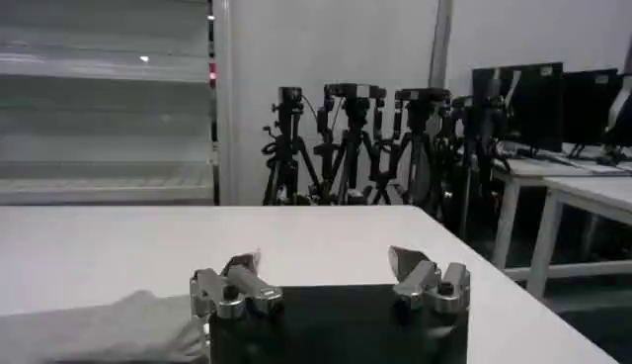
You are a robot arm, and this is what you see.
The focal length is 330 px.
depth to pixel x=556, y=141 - 1.32 m.
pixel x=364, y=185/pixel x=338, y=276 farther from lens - Pixel x=364, y=185.
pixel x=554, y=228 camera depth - 1.13 m.
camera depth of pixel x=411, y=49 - 1.71 m.
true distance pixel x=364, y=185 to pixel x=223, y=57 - 0.82 m.
